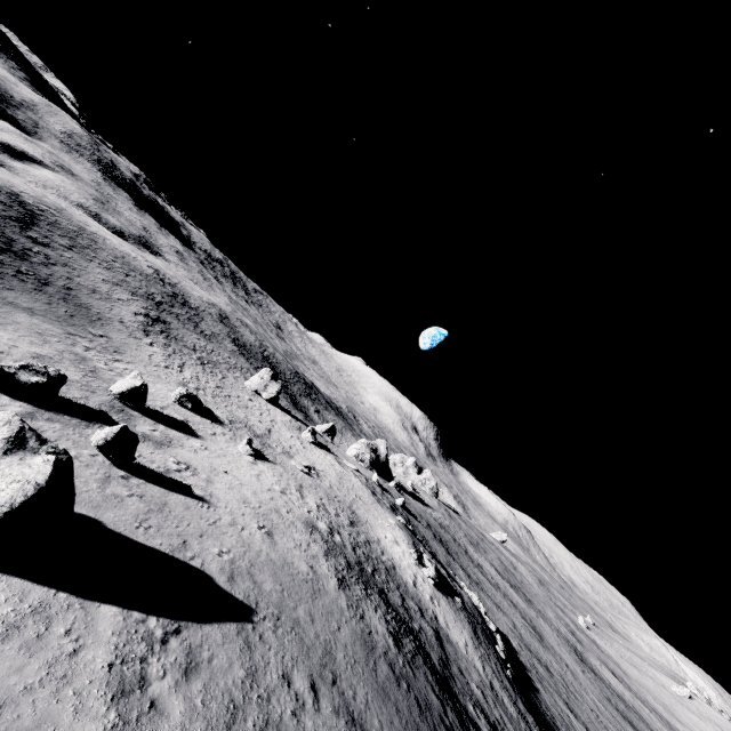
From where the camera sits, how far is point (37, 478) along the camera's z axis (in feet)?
27.1

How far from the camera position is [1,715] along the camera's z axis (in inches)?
226

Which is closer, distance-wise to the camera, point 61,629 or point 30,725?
point 30,725

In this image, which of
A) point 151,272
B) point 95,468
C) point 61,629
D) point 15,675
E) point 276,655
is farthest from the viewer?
point 151,272

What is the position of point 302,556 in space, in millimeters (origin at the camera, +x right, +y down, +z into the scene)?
(-3122, 9422, 18000)

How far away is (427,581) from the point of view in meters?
30.6

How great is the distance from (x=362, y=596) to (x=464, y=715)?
6.60m

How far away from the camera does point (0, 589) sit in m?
7.45

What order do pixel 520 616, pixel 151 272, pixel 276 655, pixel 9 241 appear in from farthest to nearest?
1. pixel 151 272
2. pixel 520 616
3. pixel 9 241
4. pixel 276 655

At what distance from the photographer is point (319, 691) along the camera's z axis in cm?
1077

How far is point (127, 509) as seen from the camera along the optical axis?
40.9 ft

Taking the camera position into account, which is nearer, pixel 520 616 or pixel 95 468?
pixel 95 468

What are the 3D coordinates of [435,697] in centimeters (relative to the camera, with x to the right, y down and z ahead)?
(308, 1454, 1602)

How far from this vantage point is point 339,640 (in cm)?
1394

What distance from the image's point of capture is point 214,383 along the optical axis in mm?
50406

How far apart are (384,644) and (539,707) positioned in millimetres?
27657

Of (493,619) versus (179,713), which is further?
(493,619)

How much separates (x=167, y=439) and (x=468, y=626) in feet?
91.4

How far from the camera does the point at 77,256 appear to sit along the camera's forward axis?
50.0m

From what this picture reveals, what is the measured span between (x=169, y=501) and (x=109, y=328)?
34956 millimetres

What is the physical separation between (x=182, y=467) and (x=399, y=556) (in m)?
20.8

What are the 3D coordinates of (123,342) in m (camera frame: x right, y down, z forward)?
(-27.16, -2.63, 41.09)

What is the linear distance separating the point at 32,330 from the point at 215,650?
30062 millimetres
